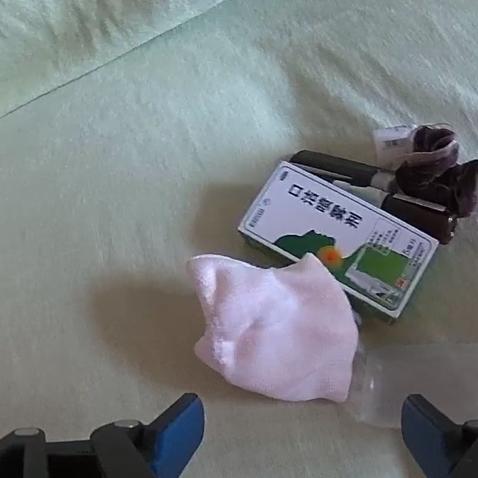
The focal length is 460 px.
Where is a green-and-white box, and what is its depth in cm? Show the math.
Pixel: (375, 255)
Endpoints: (259, 193), (417, 281)
Apparent size = √((417 - 259)² + (281 - 193)²) = 181 px
Actual size ≈ 11.1 cm
Distance from the camera = focal length · actual size / apparent size = 460 · 11.1 / 181 = 28.2 cm
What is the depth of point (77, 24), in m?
0.32
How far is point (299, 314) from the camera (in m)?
0.25
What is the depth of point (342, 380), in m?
0.26
